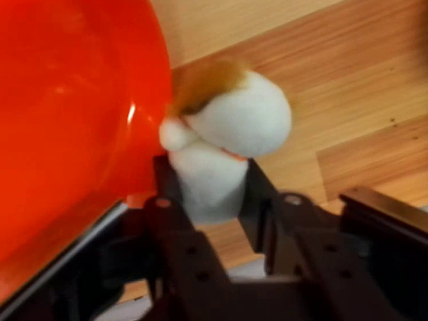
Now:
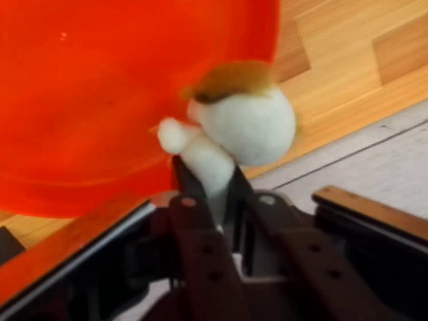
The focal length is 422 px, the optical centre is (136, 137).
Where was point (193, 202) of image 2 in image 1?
on the gripper
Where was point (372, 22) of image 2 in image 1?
[317, 134]
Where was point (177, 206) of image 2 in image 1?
on the gripper
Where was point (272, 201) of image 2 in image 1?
on the gripper
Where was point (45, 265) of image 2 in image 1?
on the gripper
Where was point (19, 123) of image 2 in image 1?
out of view
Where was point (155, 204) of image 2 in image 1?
on the gripper
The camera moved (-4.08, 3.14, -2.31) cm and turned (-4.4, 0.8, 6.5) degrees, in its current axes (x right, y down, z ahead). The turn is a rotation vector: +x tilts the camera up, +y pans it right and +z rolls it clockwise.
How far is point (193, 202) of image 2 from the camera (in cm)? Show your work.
In image 1: it moves with the camera, so can't triangulate
Estimated depth ~ 12.4 cm
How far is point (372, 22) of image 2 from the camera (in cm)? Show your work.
In image 1: (317, 134)
Lens distortion: small
Corrected for the turn = (317, 134) rotated by (4.4, -0.8, -6.5) degrees = (308, 82)
Parallax in x = 308 - 372 = -64 px
Pixels from centre = 308 - 136 = 172 px
Depth = (focal length * move right - pixels from centre * move ahead) / parallax = (422 * (-4.08) - 172 * (-2.31)) / (-64) = (-1721.76 - (-397.32)) / (-64) = -1324.44 / (-64) = 20.7 cm
